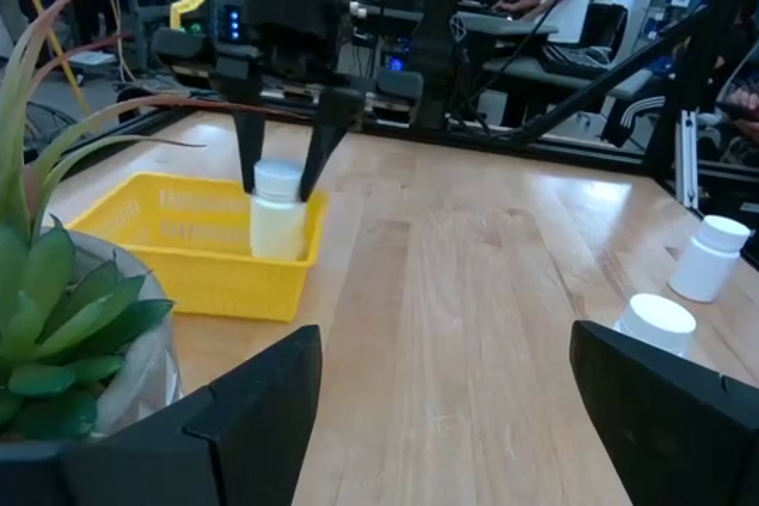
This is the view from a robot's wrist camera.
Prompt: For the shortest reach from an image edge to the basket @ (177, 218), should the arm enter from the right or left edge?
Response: left

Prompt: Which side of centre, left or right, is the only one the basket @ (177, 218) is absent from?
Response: right

